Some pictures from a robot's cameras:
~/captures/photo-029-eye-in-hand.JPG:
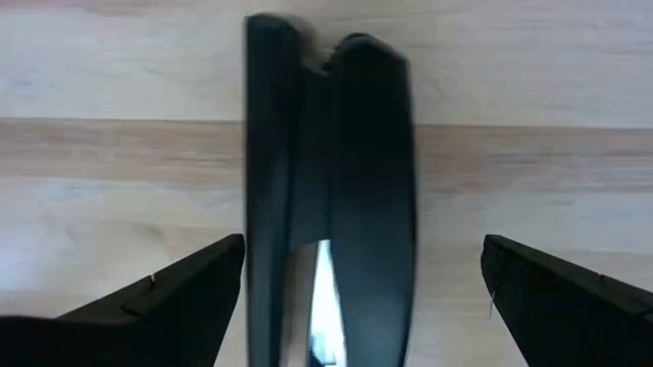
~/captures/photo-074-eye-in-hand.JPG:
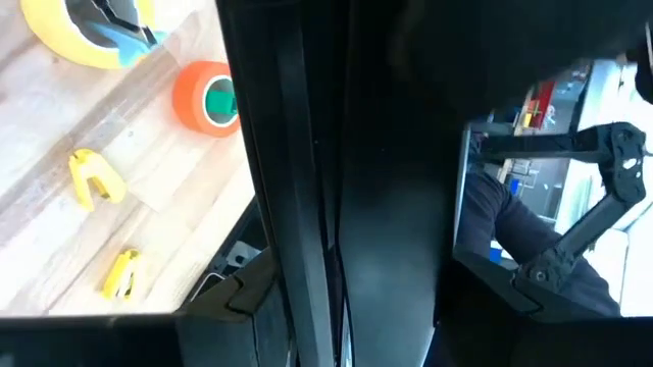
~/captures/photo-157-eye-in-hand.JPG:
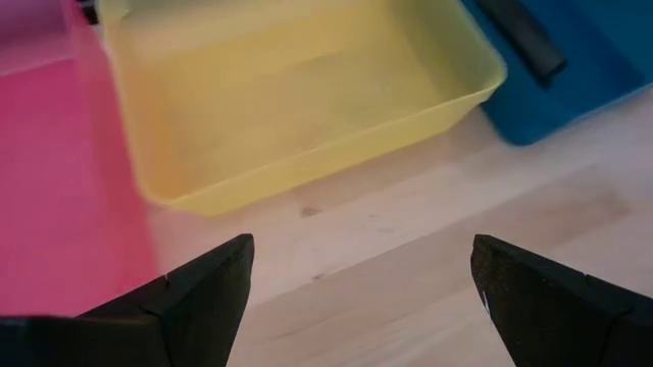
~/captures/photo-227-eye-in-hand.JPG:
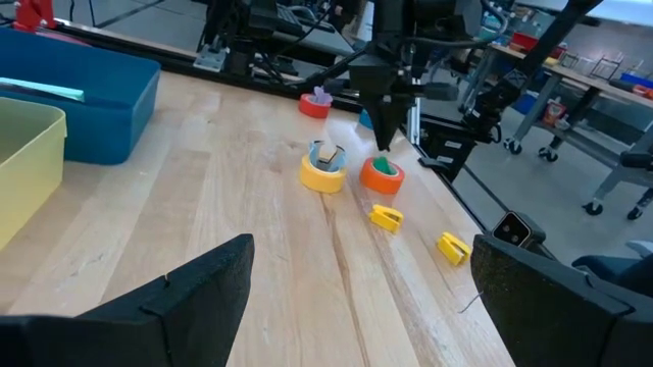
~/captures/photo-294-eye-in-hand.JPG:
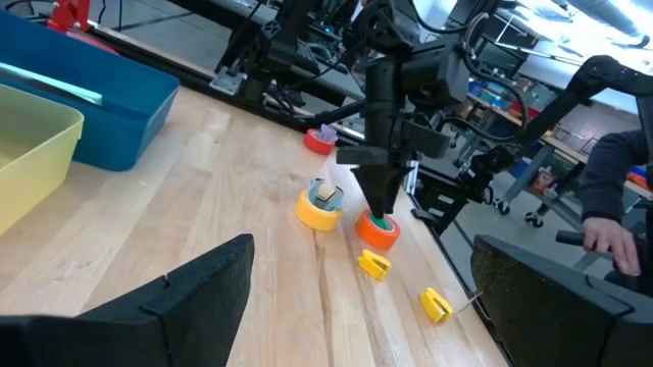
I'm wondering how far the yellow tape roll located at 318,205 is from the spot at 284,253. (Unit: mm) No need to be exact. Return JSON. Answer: {"result_mm": 95}
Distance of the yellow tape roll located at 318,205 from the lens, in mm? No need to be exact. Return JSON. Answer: {"result_mm": 439}
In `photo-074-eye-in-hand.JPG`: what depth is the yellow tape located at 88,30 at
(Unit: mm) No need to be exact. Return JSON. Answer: {"result_mm": 183}
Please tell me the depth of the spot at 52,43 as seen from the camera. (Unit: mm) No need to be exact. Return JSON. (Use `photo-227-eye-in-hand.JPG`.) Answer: {"result_mm": 419}
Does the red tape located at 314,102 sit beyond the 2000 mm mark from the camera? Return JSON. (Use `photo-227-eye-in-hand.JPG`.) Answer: {"result": false}
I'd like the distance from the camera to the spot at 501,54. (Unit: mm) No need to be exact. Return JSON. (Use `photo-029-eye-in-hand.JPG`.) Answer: {"result_mm": 98}
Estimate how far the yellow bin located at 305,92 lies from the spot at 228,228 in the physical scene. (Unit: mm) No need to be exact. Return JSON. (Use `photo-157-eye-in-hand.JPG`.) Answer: {"result_mm": 138}
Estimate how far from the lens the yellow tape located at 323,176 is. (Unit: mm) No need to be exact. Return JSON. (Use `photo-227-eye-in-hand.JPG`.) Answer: {"result_mm": 417}
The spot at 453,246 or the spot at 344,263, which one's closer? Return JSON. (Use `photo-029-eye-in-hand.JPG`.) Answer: {"result": "spot at 344,263"}
